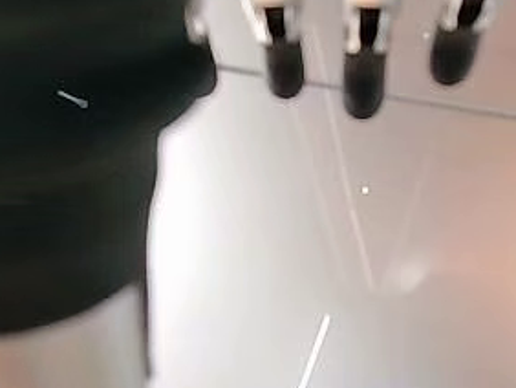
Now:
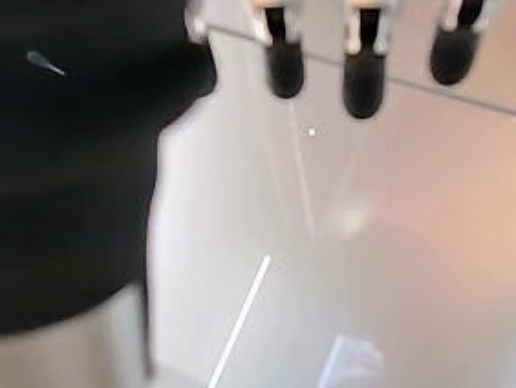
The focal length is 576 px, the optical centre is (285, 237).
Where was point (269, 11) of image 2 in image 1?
on the gripper
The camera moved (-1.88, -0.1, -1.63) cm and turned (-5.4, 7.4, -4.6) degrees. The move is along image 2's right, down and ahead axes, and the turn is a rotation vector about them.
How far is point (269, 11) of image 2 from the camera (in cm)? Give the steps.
Same point in image 1: it moves with the camera, so can't triangulate
Depth: about 15.6 cm
